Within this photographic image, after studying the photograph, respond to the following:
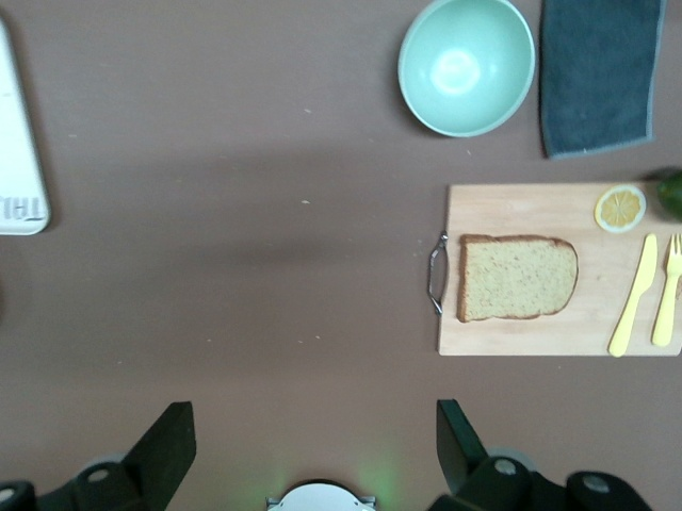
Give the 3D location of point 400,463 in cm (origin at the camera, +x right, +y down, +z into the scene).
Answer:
(9.1, 33.0, 65.4)

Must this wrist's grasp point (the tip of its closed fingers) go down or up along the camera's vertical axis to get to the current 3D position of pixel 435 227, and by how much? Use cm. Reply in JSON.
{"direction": "up", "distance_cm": 9.7}

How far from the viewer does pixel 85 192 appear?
0.517 m

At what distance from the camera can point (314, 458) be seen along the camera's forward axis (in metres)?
0.656

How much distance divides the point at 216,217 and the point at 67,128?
0.203 m

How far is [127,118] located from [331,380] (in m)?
0.437

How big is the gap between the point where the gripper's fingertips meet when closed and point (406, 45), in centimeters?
38.1

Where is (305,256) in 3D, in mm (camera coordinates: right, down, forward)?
(-49, -1, 538)

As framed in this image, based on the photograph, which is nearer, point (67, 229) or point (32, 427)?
point (67, 229)

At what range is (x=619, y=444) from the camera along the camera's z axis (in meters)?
0.625

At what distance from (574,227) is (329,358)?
36.5cm

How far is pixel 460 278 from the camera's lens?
1.761ft

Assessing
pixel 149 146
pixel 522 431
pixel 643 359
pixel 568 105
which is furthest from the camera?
pixel 522 431

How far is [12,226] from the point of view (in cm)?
53.2

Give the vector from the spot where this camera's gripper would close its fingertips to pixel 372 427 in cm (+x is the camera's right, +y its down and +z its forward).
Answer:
(5.5, 20.2, 46.7)

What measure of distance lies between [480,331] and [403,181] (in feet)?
0.763

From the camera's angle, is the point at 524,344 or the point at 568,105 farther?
the point at 524,344

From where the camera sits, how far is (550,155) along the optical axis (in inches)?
18.80

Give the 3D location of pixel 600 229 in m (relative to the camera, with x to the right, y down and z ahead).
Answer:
(0.318, -0.034, 0.505)

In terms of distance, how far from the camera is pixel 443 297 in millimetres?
548

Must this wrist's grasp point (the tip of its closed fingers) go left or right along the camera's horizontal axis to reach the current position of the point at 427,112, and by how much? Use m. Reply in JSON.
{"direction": "right", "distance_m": 0.103}

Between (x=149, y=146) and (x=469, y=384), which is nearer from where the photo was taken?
(x=149, y=146)

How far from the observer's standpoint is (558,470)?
0.647m

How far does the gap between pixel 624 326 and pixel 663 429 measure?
206 mm

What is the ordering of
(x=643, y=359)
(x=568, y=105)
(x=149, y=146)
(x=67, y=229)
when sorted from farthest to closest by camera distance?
(x=643, y=359), (x=67, y=229), (x=149, y=146), (x=568, y=105)

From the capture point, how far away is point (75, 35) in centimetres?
45.7

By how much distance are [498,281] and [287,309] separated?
0.282m
